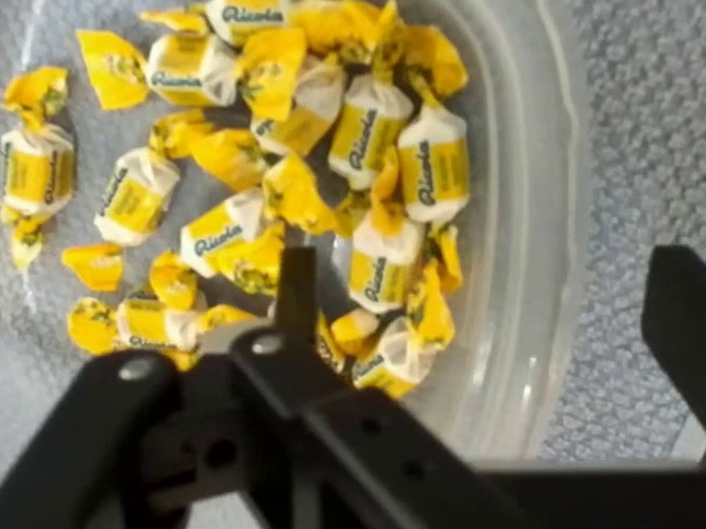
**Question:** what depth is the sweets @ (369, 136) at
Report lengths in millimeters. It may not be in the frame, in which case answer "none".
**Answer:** 176 mm

